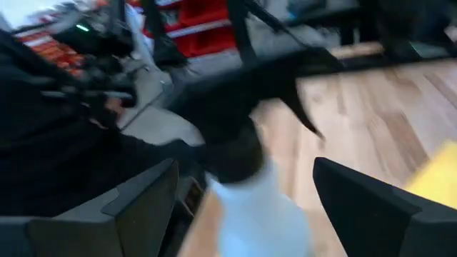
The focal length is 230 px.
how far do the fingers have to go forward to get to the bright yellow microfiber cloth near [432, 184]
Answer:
Something like 14.2 centimetres.
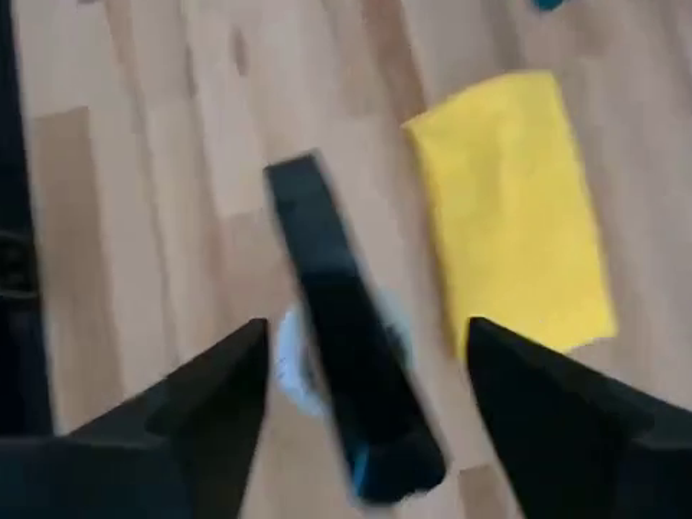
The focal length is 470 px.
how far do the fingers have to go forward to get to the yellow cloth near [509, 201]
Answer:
Something like 23.7 centimetres.
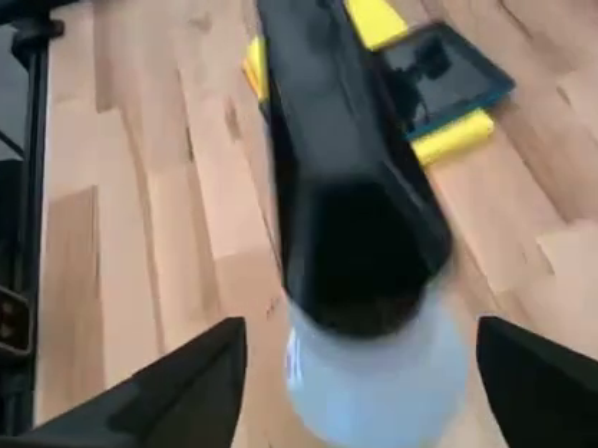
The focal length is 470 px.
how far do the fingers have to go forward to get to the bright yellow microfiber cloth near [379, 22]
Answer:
Something like 38.8 centimetres.
